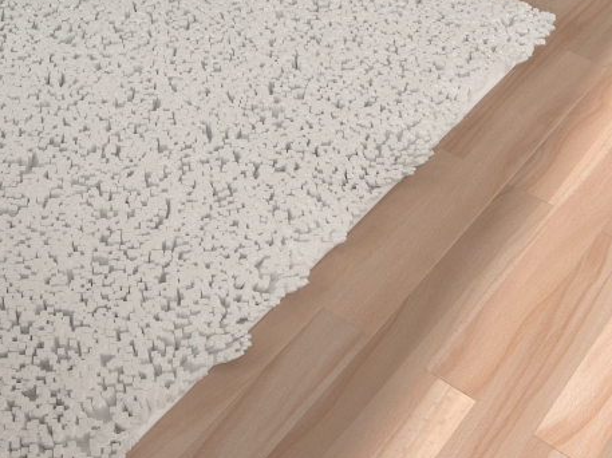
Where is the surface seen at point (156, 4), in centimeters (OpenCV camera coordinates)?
(-28, -41, 216)

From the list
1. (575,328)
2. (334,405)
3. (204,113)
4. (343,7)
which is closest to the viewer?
(334,405)

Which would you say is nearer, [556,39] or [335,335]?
[335,335]

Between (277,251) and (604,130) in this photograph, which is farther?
(604,130)

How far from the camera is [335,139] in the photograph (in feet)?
6.36

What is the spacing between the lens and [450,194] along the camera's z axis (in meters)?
1.92

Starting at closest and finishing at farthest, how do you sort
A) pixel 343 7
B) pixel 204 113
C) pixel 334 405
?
1. pixel 334 405
2. pixel 204 113
3. pixel 343 7

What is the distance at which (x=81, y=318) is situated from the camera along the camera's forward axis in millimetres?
1639

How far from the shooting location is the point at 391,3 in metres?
2.24

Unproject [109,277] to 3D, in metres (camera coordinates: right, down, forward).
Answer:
(-0.27, 0.07, 1.69)

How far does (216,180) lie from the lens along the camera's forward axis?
1852 mm

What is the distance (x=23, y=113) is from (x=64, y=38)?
8.1 inches

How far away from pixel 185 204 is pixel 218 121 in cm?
20

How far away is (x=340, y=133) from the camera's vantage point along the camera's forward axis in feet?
6.40

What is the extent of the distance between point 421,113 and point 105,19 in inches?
23.4

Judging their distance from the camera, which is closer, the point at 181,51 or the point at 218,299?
the point at 218,299

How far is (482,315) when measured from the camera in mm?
1752

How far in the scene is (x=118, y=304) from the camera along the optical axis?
5.45ft

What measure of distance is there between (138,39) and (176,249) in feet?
1.67

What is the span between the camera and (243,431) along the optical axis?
5.19ft

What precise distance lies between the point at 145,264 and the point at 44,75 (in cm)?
46

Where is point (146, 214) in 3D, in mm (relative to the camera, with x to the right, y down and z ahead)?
(-236, -23, 1782)

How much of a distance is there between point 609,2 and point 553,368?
986mm
